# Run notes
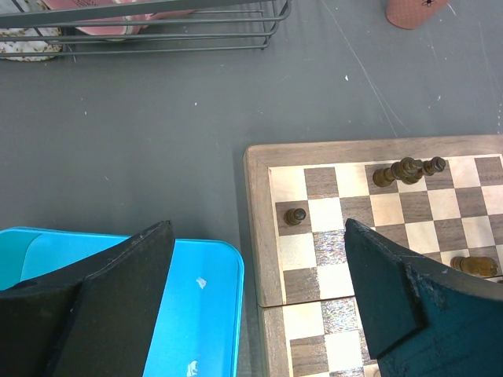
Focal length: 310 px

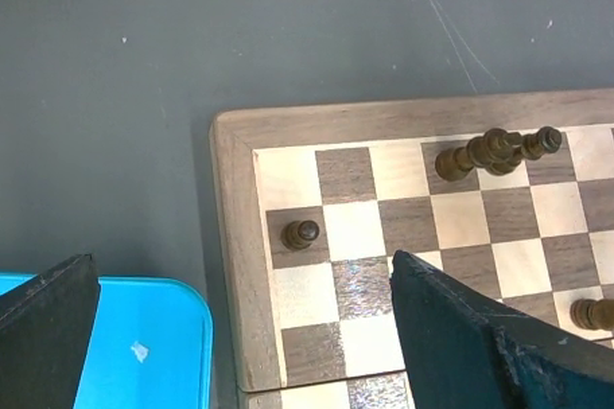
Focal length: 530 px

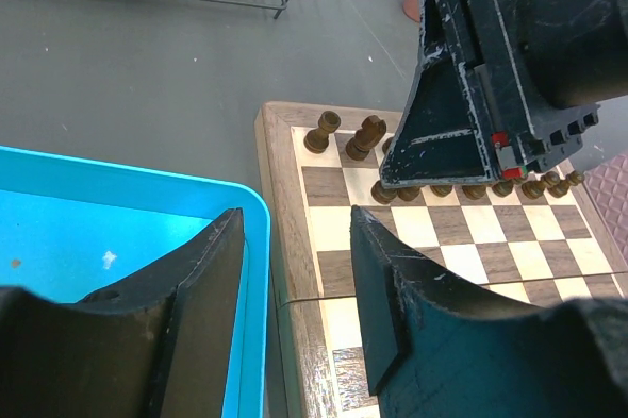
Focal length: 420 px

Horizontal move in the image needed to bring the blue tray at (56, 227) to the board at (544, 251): right.
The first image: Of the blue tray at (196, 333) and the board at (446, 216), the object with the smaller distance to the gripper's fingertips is the blue tray.
